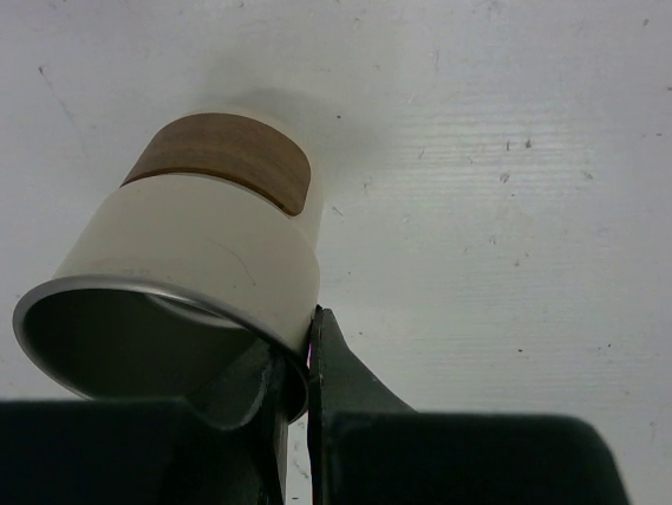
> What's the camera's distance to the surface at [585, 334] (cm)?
24 cm or so.
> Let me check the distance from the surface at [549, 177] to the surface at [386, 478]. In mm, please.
approx 193 mm
